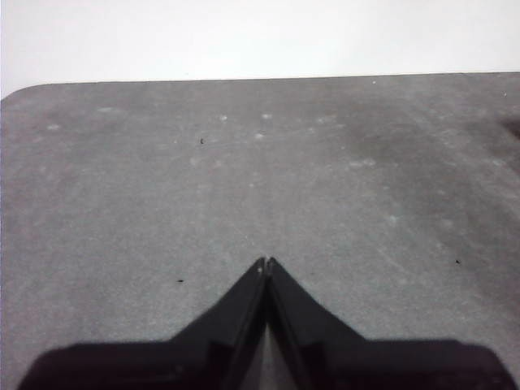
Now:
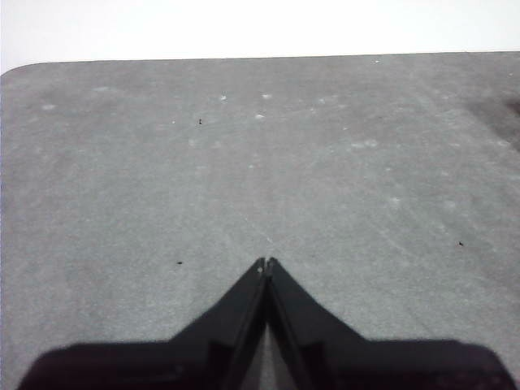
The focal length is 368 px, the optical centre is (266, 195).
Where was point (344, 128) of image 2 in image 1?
[343, 148]
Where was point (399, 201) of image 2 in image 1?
[397, 219]
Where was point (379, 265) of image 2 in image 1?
[377, 283]
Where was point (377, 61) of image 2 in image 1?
[374, 82]
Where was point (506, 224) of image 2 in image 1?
[502, 242]
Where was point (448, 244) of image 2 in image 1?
[446, 262]
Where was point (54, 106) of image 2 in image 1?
[58, 127]
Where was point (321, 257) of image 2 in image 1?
[320, 275]
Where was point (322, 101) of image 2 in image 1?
[320, 121]
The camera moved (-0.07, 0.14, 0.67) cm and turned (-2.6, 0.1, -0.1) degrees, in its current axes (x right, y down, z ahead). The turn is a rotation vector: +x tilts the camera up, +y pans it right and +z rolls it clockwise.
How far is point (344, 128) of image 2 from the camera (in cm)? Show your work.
Match in image 1: (343, 148)
Lens distortion: small
Without the rotation = (343, 148) rotated by (2.6, -0.1, 0.1) degrees = (343, 131)
Disparity in y = 131 - 128 = 3 px, too small to triangulate
Estimated depth ≈ 45.6 cm
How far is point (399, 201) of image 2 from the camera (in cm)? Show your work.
Match in image 1: (397, 219)
Lens distortion: small
Without the rotation = (397, 219) rotated by (2.6, -0.1, 0.1) degrees = (396, 202)
Disparity in x = 396 - 399 = -3 px, too small to triangulate
Estimated depth ≈ 33.7 cm
